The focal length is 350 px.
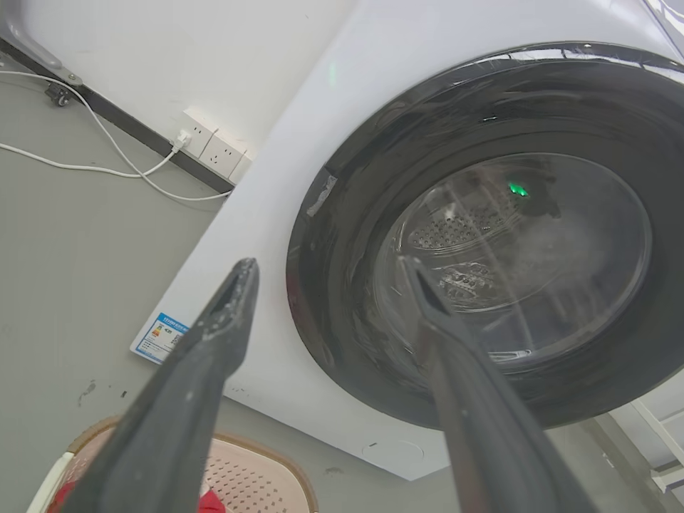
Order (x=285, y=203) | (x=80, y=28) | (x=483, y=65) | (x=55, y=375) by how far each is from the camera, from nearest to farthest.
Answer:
(x=483, y=65)
(x=285, y=203)
(x=55, y=375)
(x=80, y=28)

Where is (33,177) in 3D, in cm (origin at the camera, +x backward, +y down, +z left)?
(-67.8, -16.0, 63.1)

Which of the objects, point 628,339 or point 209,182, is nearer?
point 628,339

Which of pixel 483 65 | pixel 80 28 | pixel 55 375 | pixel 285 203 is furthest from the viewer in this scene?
pixel 80 28

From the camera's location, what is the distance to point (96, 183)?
77.7 cm

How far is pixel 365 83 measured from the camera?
1.006 ft

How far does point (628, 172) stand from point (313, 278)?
32.7cm

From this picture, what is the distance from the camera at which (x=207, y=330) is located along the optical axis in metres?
0.07

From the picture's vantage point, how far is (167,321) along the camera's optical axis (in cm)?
49.6

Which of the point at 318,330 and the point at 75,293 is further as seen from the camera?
the point at 75,293

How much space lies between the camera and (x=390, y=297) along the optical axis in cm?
44.8

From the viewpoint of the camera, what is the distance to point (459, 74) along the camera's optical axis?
0.28 metres

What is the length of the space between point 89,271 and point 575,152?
755mm

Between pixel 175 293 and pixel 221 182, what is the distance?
64.1 centimetres

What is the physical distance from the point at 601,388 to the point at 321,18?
0.88 metres

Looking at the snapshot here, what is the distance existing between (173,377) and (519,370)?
522 millimetres

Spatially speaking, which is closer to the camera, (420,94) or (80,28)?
(420,94)

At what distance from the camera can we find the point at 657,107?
0.918 ft

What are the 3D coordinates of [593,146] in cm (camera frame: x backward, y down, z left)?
(-30.9, -9.9, -22.6)

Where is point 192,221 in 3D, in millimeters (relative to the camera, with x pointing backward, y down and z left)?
(-893, -90, 387)

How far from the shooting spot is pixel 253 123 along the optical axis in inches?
36.99

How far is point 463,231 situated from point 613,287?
186mm

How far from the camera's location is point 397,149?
0.31 m
